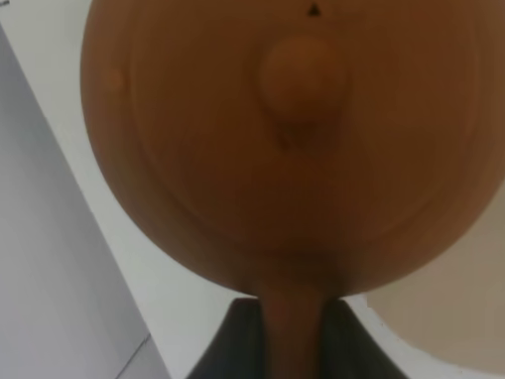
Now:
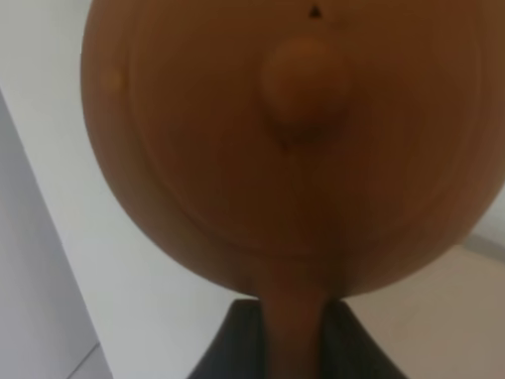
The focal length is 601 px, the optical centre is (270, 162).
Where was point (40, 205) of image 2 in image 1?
[77, 197]
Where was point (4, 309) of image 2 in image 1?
[51, 302]
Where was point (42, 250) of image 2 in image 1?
[83, 242]
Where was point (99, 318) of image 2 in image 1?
[146, 309]
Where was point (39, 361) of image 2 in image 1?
[90, 355]
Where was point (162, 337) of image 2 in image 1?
[210, 319]
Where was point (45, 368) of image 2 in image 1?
[97, 362]
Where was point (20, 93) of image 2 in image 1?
[47, 81]
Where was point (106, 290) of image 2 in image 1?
[150, 276]
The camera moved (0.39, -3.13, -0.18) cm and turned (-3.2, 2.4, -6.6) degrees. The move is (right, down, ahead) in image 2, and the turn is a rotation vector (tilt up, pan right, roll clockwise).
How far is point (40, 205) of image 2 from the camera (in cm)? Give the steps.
Same point in image 1: (77, 197)
Lens distortion: small
Without the rotation = (77, 197) rotated by (3.2, -2.4, 6.6) degrees = (48, 140)
Disparity in y = 140 - 205 = -65 px
Pixels from centre = 140 - 162 = -22 px
Depth = (focal length * move down - pixels from centre * move ahead) / disparity = (601 * (-3.13) - (-22) * (-0.18)) / (-65) = (-1881.13 - 3.96) / (-65) = -1885.09 / (-65) = 29.0 cm
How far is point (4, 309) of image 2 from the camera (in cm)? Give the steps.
Same point in image 1: (51, 302)
Lens distortion: small
Without the rotation = (51, 302) rotated by (3.2, -2.4, 6.6) degrees = (12, 242)
Disparity in y = 242 - 309 = -67 px
Pixels from centre = 242 - 162 = 80 px
Depth = (focal length * move down - pixels from centre * move ahead) / disparity = (601 * (-3.13) - 80 * (-0.18)) / (-67) = (-1881.13 - (-14.4)) / (-67) = -1866.73 / (-67) = 27.9 cm
